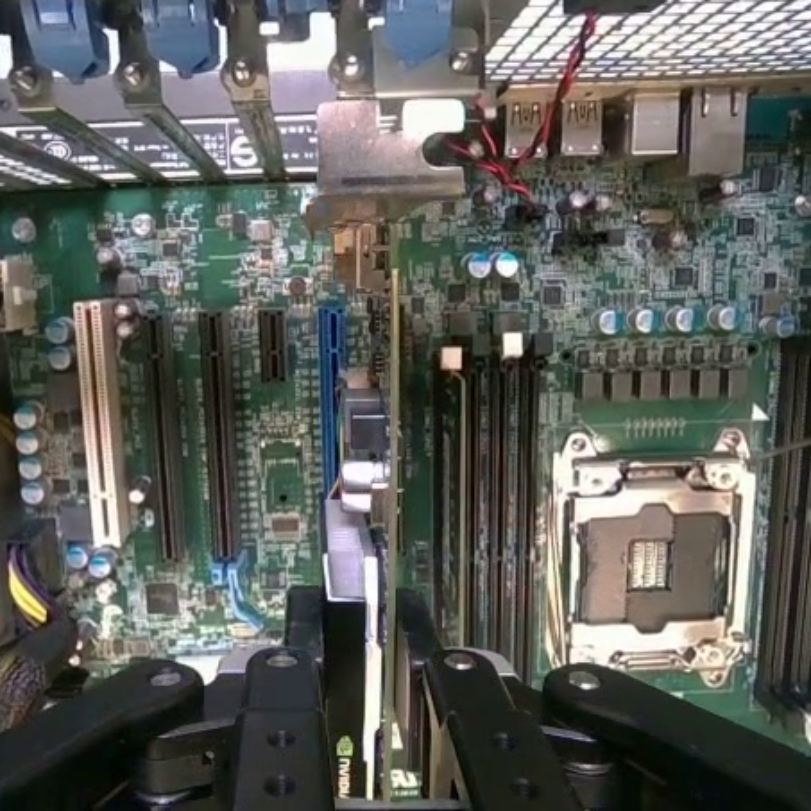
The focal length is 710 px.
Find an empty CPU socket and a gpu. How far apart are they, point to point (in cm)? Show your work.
Empty CPU socket: at (656, 566), depth ~ 26.0 cm
Gpu: at (360, 491), depth ~ 16.4 cm
Offset across the image ~ 12.4 cm
Depth offset = 26.0 - 16.4 = 9.6 cm
Distance = sqrt(offset across the image**2 + depth offset**2) = sqrt(12.4**2 + 9.6**2) = 15.7 cm
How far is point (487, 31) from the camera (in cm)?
12.9
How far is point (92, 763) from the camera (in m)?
0.091
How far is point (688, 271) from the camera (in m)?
0.242
